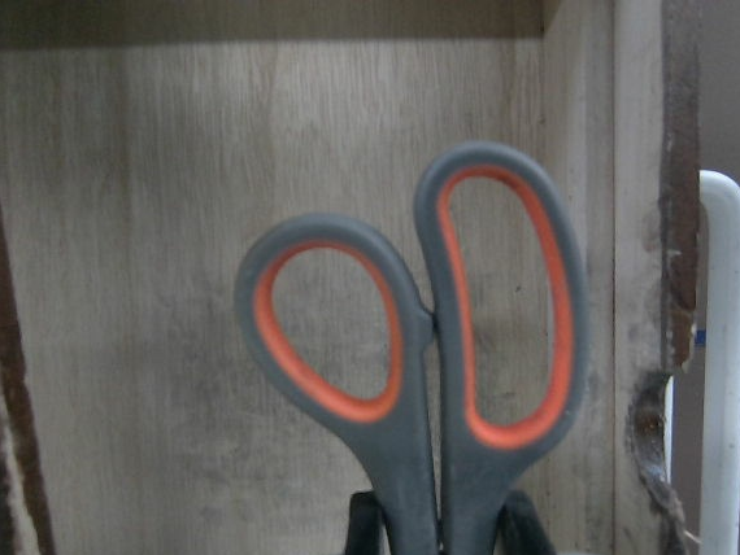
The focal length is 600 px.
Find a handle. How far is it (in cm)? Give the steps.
Location: (486, 454)
Edges: (441, 366), (585, 354)
Size in the image = √((585 - 441)² + (366 - 354)²) = 144 px
Actual size ≈ 3.6 cm
Distance from the camera = focal length × actual size / size in the image = 600 × 3.6 / 144 = 15.0 cm
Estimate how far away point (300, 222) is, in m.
0.138
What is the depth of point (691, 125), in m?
0.166
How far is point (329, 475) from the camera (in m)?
0.230
